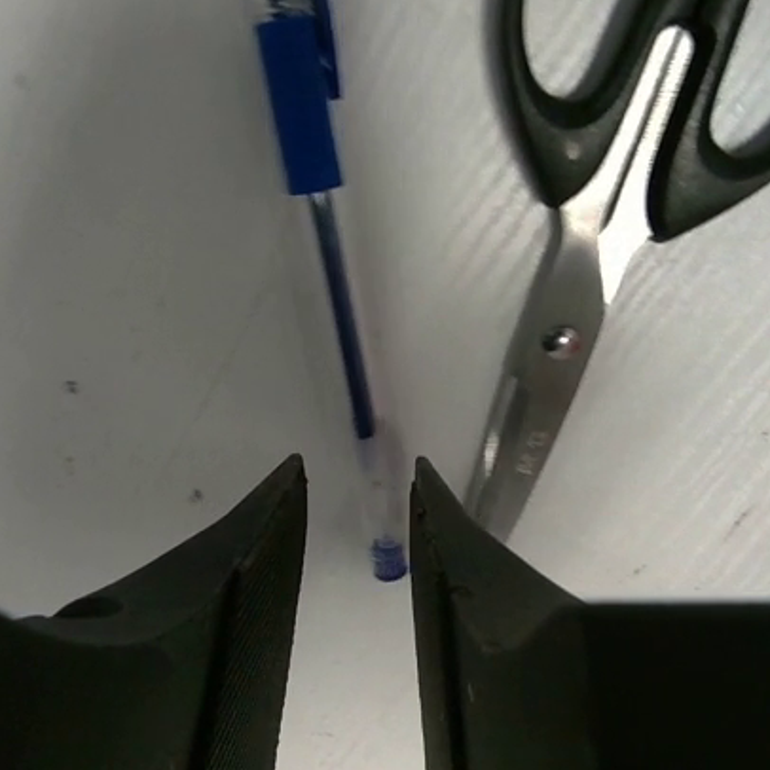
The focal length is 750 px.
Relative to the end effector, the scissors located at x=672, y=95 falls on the right.
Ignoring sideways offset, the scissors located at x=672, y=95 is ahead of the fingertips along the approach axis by 41 millimeters.
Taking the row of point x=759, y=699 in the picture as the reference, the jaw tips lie above it.
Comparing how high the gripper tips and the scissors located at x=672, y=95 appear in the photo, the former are lower.
